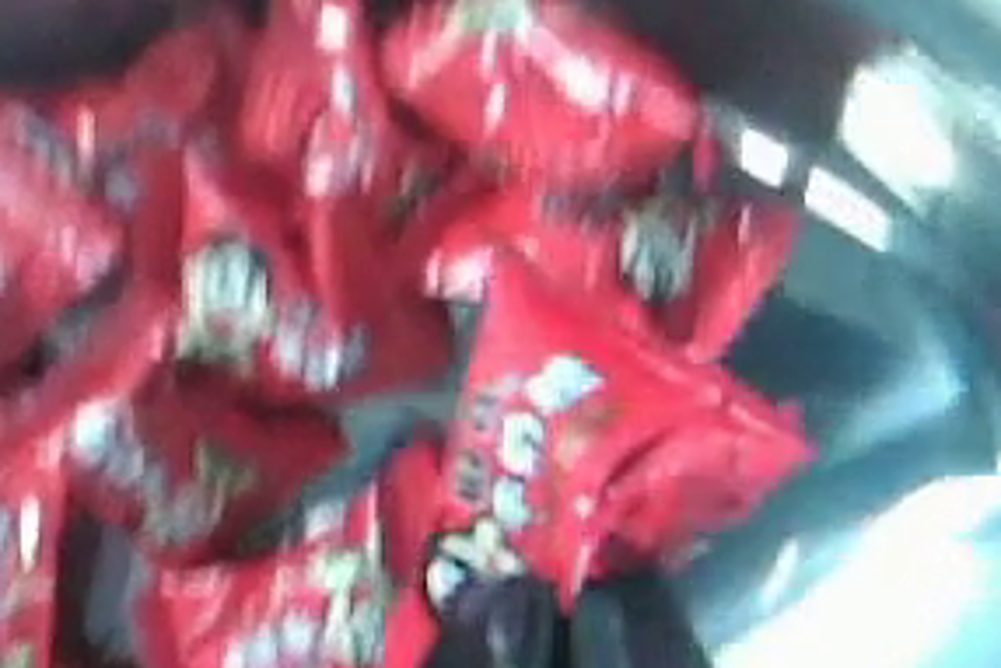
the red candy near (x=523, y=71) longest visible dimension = 3.5cm
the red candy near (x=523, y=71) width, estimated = 2.2cm
